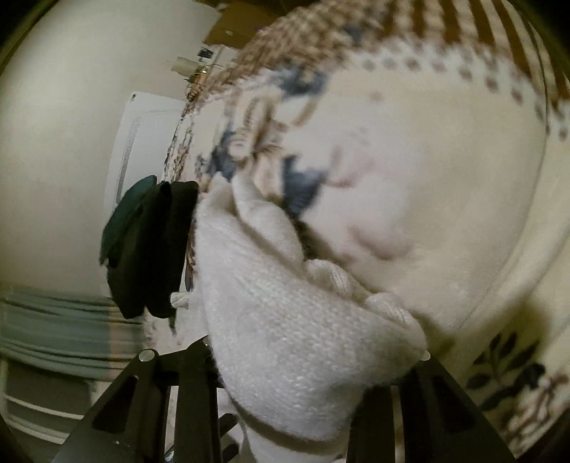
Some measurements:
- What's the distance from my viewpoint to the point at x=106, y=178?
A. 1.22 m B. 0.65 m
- A
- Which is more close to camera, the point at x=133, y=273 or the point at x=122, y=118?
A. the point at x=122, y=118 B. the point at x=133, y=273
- B
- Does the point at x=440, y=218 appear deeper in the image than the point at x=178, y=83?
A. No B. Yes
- A
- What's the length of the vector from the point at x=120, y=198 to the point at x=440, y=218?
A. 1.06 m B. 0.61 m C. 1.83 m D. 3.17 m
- C
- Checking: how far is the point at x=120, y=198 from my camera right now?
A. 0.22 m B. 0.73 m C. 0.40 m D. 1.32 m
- D
